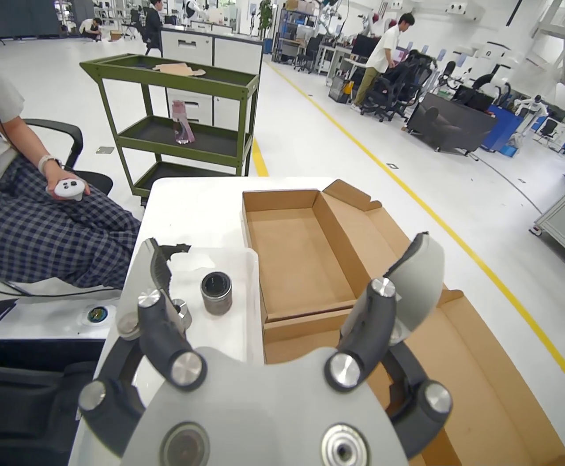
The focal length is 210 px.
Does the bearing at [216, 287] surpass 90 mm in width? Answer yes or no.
No.
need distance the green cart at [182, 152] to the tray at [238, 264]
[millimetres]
Best guess: 855 mm.
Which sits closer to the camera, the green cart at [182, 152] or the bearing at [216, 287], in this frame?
The nearer one is the bearing.
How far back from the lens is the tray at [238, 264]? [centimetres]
That's 39.2 cm.
